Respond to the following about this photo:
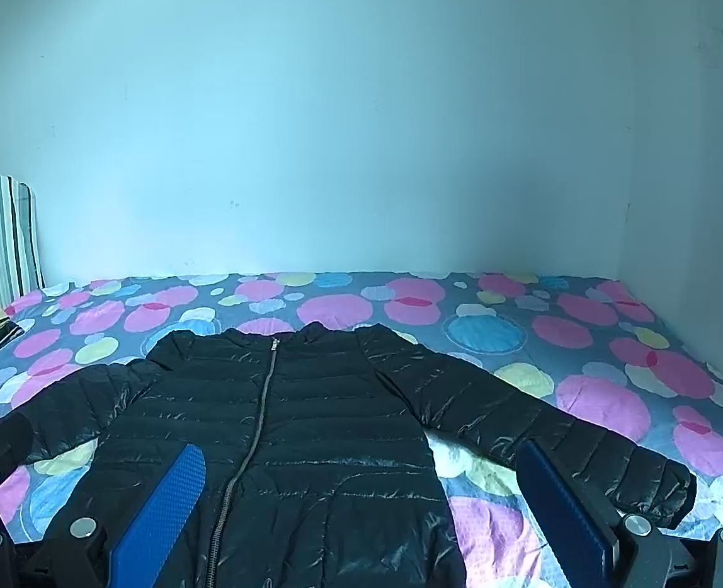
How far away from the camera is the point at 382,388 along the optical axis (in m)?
0.514

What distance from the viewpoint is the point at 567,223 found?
94.7 cm

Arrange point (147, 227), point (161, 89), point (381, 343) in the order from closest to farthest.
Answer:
point (381, 343)
point (161, 89)
point (147, 227)

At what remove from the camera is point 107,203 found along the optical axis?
936 millimetres

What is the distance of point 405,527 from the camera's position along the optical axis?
0.287 metres

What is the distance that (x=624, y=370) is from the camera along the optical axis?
1.825 feet

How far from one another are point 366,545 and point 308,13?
3.441 ft

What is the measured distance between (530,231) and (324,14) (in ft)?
2.544

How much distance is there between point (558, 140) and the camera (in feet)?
2.854

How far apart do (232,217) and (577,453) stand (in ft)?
3.004

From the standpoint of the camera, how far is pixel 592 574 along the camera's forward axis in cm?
5.4

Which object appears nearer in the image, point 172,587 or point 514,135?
point 172,587

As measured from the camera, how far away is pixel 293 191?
0.937 metres

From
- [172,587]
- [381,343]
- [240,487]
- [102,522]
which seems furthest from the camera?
[381,343]

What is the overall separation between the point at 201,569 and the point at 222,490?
9.2 cm

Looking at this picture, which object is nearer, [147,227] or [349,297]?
[349,297]

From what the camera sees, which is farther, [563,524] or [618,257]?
[618,257]

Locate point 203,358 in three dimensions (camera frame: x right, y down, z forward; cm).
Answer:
(-24.9, 9.7, 56.9)

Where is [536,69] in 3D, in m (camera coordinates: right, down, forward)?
(0.444, -0.594, 0.806)

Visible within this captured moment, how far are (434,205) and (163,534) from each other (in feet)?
3.101

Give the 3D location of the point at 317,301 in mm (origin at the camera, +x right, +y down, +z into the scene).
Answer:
(-93, 16, 823)

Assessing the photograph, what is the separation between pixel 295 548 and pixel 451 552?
5.16 inches

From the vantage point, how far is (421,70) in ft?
2.709
